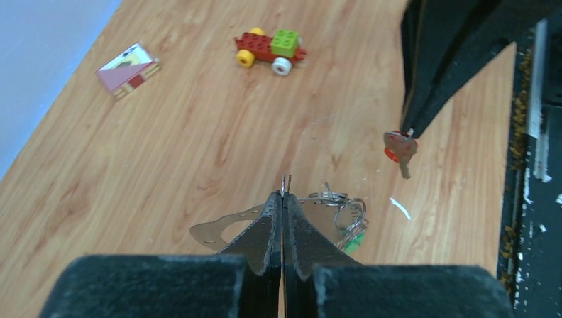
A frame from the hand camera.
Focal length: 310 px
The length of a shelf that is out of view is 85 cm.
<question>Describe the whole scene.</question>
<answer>A wooden surface holds a few small items, including a toy vehicle made of coloured bricks, a pink and white item, and a tangle of metallic pieces. Black gripper fingers reach in from the bottom edge. Another dark gripper-like shape comes in from the upper right, with a small brownish and red item at its tip.</answer>
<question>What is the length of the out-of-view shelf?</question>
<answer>The shelf is 85 cm long.</answer>
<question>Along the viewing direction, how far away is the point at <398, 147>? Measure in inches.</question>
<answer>Roughly 8.7 inches.</answer>
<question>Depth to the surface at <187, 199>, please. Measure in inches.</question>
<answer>Roughly 16.7 inches.</answer>
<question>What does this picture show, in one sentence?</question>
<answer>It shows a robot gripper's view of a wooden tabletop with a few small objects scattered on it.</answer>
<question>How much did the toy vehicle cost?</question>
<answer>The photo can't tell.</answer>
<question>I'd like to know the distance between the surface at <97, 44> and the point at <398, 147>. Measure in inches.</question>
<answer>Roughly 23.6 inches.</answer>
